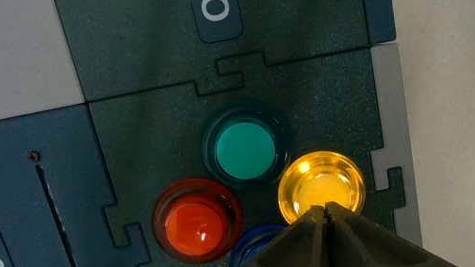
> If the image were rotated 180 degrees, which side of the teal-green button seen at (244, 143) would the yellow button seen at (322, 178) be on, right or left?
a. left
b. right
a
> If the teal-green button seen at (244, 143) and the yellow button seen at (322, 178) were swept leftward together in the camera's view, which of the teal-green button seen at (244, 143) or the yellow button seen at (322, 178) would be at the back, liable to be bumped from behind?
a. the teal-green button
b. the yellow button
b
